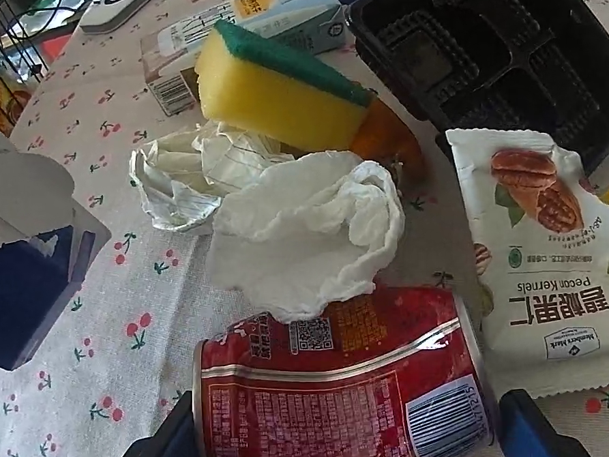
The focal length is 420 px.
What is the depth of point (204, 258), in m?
0.18
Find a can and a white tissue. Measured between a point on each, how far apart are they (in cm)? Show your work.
Can: at (344, 406), depth ≈ 10.9 cm
White tissue: at (303, 239), depth ≈ 11.8 cm
Offset across the image ≈ 4.7 cm
Depth offset = 11.8 − 10.9 = 0.9 cm
Total distance = √(offset across the image² + depth offset²) = √(4.7² + 0.9²) = 4.8 cm
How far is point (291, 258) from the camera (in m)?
0.12
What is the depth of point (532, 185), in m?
0.13
